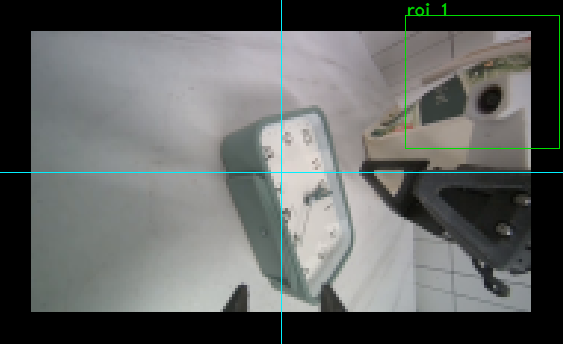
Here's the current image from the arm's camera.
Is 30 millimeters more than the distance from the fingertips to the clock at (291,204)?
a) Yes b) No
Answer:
b) No
